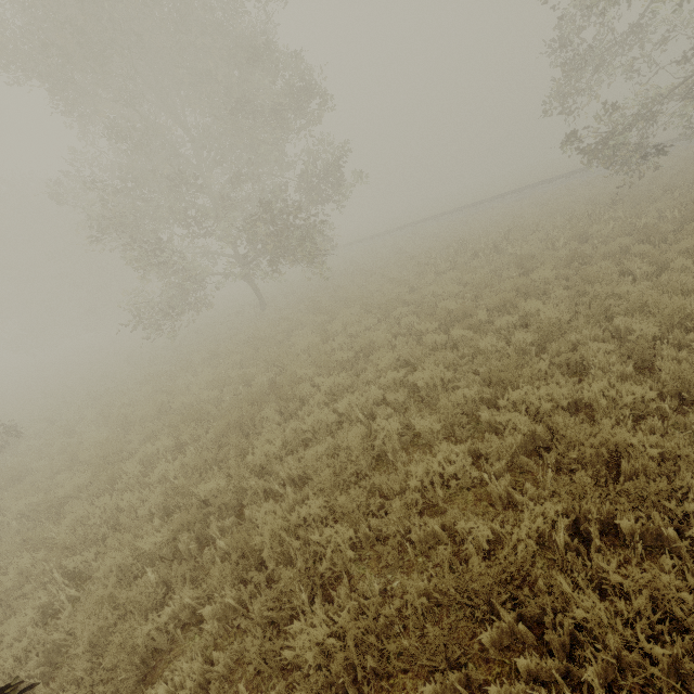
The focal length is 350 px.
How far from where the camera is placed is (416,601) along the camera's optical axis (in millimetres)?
3193

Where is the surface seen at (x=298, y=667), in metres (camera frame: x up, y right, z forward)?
(-3.06, -0.46, 3.31)

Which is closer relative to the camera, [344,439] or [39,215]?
[344,439]

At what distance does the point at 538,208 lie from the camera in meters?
20.5

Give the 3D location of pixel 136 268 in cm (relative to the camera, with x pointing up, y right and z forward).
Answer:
(332, -889, 1463)

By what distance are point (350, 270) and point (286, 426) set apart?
17.0 meters

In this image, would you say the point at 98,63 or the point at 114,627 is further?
the point at 98,63

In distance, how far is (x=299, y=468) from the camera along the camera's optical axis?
5617 mm

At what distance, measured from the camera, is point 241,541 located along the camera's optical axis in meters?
4.36

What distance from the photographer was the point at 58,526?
6535 millimetres

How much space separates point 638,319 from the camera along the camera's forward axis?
628 centimetres

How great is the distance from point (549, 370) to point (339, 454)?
390 centimetres

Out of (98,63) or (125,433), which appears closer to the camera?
(125,433)

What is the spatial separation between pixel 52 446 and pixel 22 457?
0.75m

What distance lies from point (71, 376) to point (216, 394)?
17424 millimetres

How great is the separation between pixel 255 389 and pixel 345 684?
686cm

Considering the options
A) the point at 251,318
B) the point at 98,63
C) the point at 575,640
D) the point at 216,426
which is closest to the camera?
the point at 575,640

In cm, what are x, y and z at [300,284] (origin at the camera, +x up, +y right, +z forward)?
(426, -315, 2369)

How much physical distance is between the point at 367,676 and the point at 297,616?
1.10 m

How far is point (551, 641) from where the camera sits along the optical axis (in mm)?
2744

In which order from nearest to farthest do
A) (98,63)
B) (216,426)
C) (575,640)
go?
(575,640) < (216,426) < (98,63)

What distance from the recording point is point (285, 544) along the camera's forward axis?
449 centimetres

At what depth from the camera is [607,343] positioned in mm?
6133
